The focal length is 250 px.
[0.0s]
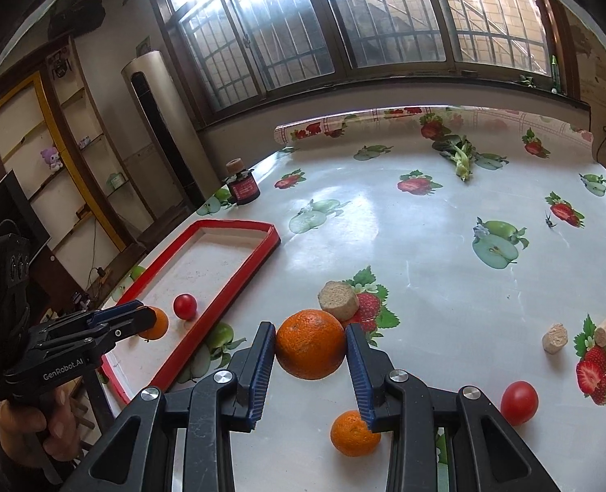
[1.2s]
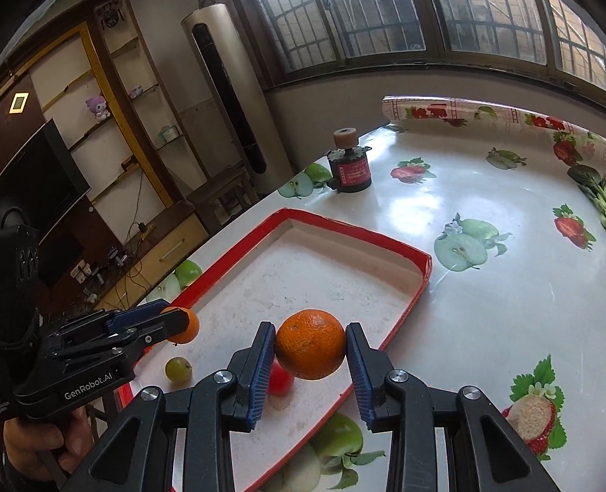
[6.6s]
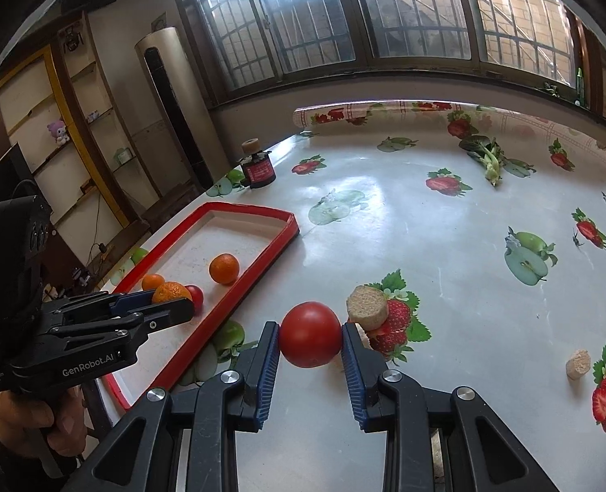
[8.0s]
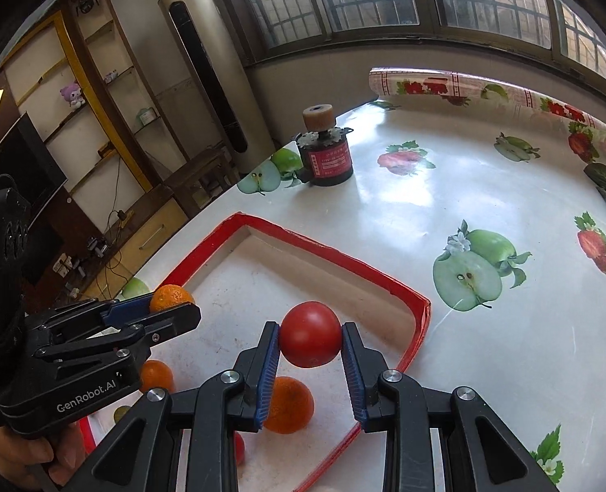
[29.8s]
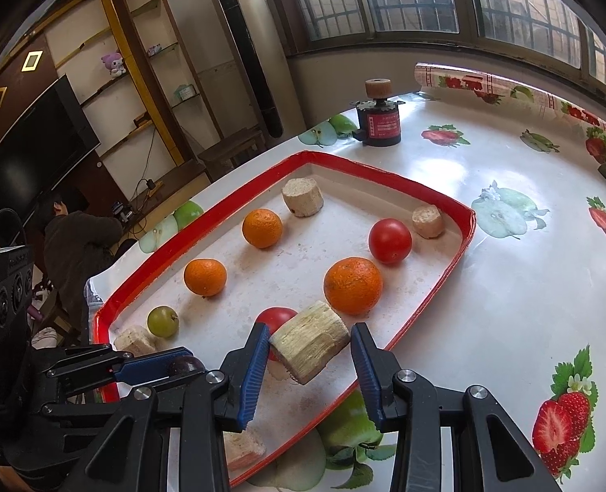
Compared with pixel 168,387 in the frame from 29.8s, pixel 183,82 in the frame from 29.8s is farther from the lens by 1323 mm.
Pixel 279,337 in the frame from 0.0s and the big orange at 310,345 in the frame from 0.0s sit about 16 mm from each other.
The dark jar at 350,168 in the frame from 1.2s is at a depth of 341 mm.
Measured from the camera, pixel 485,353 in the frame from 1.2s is 144 mm away.
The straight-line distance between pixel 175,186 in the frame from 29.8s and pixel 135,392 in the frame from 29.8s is 1776 mm.
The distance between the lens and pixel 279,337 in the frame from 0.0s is 112 mm.
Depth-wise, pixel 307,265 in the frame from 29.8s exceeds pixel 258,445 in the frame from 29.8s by 94 mm.
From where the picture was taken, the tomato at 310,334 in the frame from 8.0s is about 106 mm away.
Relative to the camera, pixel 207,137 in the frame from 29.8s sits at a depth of 1784 mm.
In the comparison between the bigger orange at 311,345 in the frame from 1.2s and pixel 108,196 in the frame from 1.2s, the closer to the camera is the bigger orange at 311,345 in the frame from 1.2s.
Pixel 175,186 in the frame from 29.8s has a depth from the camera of 1558 mm.
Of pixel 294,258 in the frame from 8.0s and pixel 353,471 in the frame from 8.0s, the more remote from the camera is pixel 294,258 in the frame from 8.0s.
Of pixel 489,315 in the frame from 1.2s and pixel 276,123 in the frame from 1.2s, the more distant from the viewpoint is pixel 276,123 in the frame from 1.2s.
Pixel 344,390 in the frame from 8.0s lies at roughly 138 mm from the camera.
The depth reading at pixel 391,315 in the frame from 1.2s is 199 mm.
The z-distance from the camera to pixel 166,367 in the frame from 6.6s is 185 mm.
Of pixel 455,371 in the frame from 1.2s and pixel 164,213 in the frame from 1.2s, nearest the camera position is pixel 455,371 in the frame from 1.2s.
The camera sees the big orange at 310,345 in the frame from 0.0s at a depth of 107 mm.
